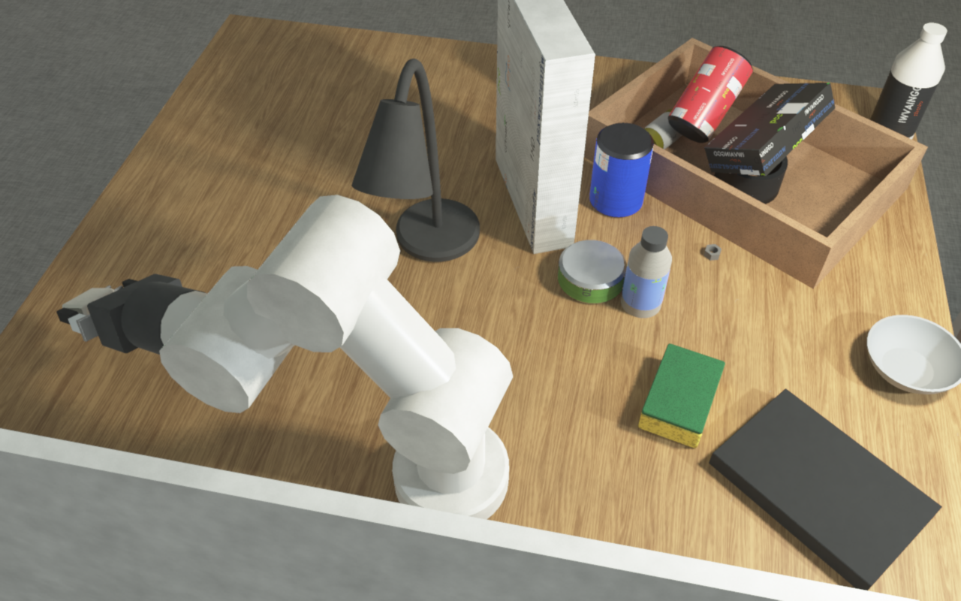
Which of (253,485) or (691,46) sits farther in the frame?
(691,46)

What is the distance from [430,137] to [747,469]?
51.5 cm

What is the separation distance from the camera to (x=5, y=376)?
102.5cm

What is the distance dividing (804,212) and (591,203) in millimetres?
291

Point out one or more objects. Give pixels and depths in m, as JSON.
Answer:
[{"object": "box", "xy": [769, 128], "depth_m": 1.135}]

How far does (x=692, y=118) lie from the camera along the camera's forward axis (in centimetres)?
119.8

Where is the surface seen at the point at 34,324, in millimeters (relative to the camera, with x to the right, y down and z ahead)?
(-549, 29, 1076)

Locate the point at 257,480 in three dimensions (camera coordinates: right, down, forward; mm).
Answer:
(-183, 147, 715)

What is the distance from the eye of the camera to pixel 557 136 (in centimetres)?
100.8

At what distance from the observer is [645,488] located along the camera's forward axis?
92.7 cm

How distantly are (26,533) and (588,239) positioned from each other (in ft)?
2.42

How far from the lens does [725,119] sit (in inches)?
52.33

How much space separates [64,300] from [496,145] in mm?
610

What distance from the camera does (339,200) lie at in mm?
746

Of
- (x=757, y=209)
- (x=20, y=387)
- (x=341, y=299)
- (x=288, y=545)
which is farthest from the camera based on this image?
(x=757, y=209)

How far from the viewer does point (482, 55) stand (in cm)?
144.8

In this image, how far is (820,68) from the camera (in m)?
2.85

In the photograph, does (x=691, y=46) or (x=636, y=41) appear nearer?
(x=691, y=46)
